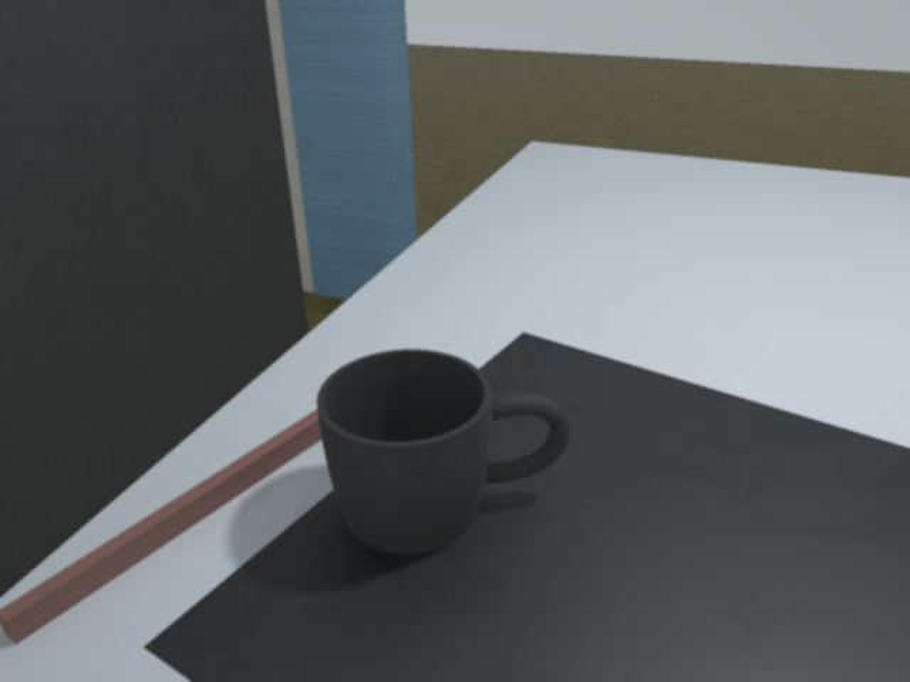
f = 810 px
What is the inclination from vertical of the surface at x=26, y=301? 0 degrees
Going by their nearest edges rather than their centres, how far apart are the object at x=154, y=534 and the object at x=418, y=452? 3.9 centimetres
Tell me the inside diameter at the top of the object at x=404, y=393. 7.3 centimetres
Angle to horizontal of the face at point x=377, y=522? 82 degrees
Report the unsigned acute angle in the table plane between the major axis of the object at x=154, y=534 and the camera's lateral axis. 52 degrees
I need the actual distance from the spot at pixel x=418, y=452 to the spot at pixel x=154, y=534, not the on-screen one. 13.6 centimetres
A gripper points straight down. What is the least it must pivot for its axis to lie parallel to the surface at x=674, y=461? 90 degrees
